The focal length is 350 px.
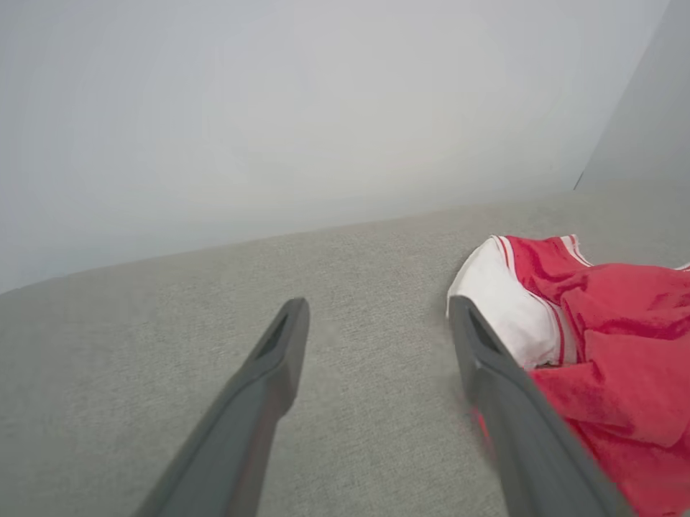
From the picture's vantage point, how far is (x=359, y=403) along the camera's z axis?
10.41 inches

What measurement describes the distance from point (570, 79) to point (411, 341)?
1.740 feet

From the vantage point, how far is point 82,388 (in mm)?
287

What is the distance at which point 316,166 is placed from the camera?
0.50m

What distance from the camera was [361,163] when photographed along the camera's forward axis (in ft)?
1.70

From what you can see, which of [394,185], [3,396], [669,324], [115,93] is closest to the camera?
[669,324]

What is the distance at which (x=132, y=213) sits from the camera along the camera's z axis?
0.47 meters

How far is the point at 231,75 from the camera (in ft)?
1.27

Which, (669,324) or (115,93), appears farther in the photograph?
(115,93)

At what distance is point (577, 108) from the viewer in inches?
22.47

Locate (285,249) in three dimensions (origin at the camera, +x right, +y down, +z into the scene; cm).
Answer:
(-6.3, -1.0, 38.5)

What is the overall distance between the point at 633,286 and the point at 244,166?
0.45 m

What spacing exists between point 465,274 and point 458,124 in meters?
0.31

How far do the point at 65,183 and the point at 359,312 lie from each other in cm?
37.3

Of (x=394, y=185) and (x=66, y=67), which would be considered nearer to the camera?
(x=66, y=67)

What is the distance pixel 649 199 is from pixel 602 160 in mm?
275

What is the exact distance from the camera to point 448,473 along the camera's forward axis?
0.23m

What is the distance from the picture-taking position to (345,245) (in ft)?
1.27

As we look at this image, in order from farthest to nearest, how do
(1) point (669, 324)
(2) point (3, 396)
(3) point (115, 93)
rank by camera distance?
(3) point (115, 93) → (2) point (3, 396) → (1) point (669, 324)

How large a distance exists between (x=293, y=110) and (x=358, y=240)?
185 mm

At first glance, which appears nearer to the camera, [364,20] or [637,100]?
[364,20]

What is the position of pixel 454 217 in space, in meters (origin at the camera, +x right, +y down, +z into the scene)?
(0.134, -0.051, 0.421)

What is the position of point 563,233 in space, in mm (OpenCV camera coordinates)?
(263, -30, 399)
